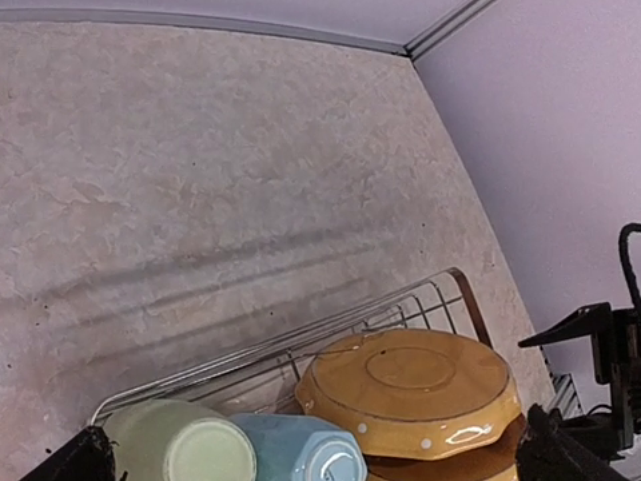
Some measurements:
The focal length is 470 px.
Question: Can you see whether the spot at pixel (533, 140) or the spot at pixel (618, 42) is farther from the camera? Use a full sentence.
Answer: Checking the spot at pixel (533, 140) against the spot at pixel (618, 42), the farther from the camera turns out to be the spot at pixel (533, 140).

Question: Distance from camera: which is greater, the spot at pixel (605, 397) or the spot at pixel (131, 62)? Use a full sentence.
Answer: Between the spot at pixel (605, 397) and the spot at pixel (131, 62), the greater distance from the camera belongs to the spot at pixel (605, 397).

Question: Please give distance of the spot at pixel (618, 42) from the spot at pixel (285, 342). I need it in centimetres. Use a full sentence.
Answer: The actual distance between the spot at pixel (618, 42) and the spot at pixel (285, 342) is close to 71.9 centimetres.

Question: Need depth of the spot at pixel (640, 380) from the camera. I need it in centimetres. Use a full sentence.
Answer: From the lens, the spot at pixel (640, 380) is about 29.4 centimetres away.

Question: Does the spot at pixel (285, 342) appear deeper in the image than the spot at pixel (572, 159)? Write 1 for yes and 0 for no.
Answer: 0

